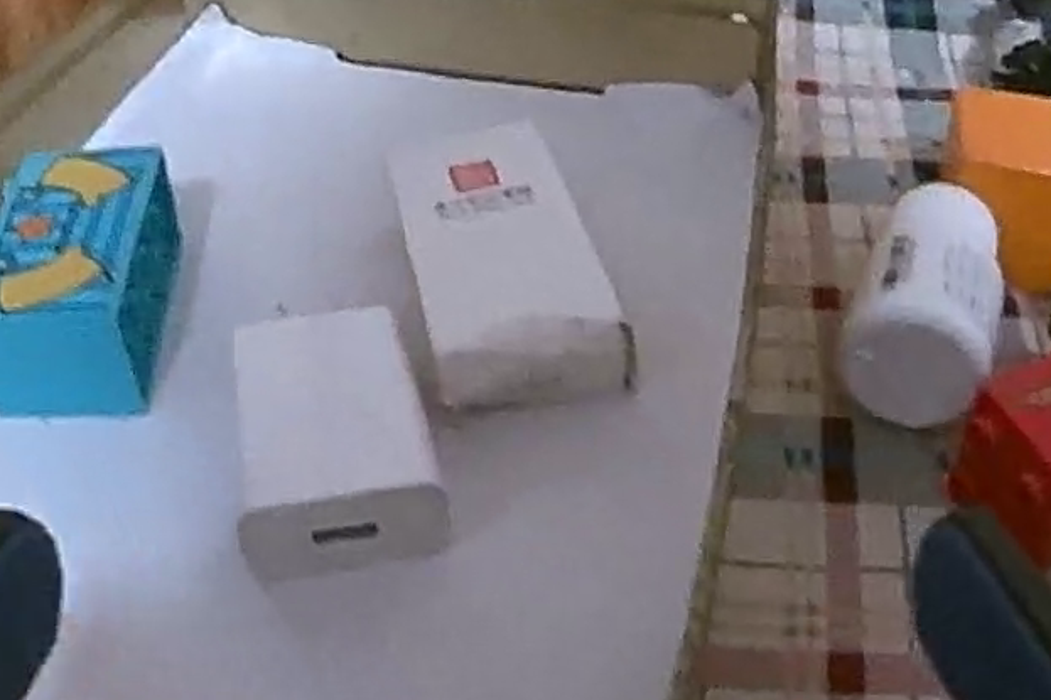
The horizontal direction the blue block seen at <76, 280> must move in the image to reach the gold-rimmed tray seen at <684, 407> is right.
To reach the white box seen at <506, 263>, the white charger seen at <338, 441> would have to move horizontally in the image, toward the right.
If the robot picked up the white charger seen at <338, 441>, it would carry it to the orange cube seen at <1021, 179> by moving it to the right in the frame.
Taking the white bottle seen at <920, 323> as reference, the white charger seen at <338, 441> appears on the left side in the photo.
